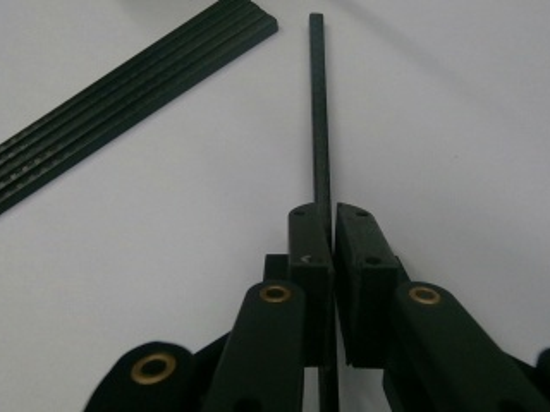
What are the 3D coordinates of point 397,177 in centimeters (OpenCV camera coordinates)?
(4.3, -1.0, 12.9)

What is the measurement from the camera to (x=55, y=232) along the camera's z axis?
0.451 ft

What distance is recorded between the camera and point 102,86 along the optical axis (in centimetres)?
16.1

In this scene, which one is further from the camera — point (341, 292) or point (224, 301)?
point (224, 301)

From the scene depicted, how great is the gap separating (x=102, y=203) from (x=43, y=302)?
1.50 inches

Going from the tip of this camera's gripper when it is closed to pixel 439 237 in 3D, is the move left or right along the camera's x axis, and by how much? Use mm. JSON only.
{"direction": "right", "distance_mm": 40}

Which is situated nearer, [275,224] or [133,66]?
[275,224]

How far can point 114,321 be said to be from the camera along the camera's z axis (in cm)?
12.0

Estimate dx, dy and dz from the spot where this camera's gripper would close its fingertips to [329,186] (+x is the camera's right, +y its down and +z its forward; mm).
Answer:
(5, -13, 12)

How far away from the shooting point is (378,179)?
13.0 centimetres

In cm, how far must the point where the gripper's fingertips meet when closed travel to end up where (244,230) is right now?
2.8

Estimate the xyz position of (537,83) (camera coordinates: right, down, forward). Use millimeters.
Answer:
(101, -47, 139)

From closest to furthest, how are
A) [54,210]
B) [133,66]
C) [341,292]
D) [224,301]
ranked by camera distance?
[341,292] < [224,301] < [54,210] < [133,66]

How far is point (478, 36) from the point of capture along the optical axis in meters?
0.153

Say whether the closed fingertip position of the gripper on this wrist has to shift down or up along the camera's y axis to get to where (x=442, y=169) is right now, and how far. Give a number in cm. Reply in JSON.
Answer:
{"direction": "up", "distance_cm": 1.9}

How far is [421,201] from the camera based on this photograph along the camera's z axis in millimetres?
124

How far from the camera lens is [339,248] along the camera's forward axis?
0.299 feet

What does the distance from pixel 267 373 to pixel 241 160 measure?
0.324 ft

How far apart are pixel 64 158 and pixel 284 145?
3.35 inches

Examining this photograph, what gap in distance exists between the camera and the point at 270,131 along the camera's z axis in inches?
5.69

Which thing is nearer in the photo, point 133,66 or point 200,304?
point 200,304

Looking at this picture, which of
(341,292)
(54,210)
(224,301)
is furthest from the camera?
(54,210)

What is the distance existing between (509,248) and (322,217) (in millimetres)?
63

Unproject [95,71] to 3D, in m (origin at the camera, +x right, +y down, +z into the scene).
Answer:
(-0.081, -0.061, 0.172)

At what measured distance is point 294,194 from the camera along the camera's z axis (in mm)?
131

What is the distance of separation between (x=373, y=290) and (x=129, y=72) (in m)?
0.143

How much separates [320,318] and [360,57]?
0.120 m
